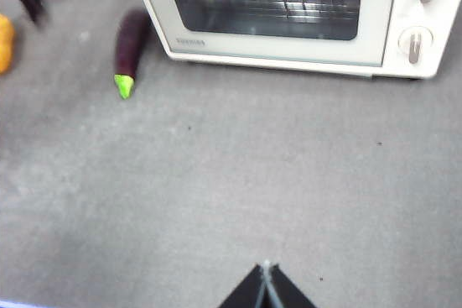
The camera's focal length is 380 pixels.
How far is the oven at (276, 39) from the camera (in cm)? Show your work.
Real size ≈ 36.1 cm
Edges: (159, 39), (448, 39)
Size in pixels = 448 − 159 = 289 px
Depth = focal length × real size ÷ size in pixels = 380 × 36.1 ÷ 289 = 47.5 cm
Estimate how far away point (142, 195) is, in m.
0.46
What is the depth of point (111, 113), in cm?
53.2
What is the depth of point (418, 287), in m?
0.38
